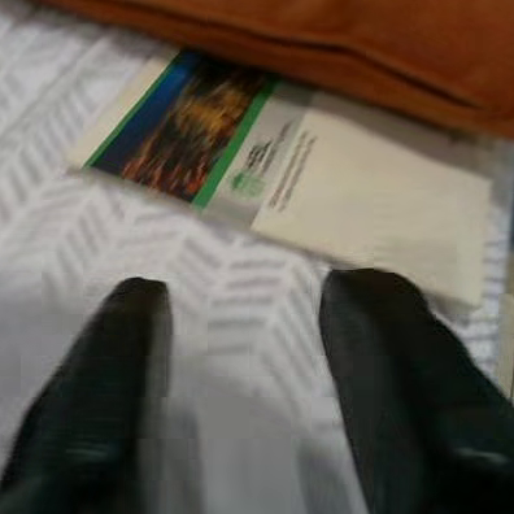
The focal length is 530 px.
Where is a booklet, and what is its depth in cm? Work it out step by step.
Pixel: (335, 177)
Opposite edges: (116, 100), (486, 225)
Span in pixels = √((486 - 116)² + (225 - 100)²) = 391 px
Real span ≈ 28.0 cm
Distance from the camera = focal length × real span / span in pixels = 530 × 28.0 / 391 = 38.0 cm
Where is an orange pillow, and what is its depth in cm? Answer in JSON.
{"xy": [460, 34], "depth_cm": 33.2}
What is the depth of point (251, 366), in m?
0.286
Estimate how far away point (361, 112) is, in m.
0.407
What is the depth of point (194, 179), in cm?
35.8
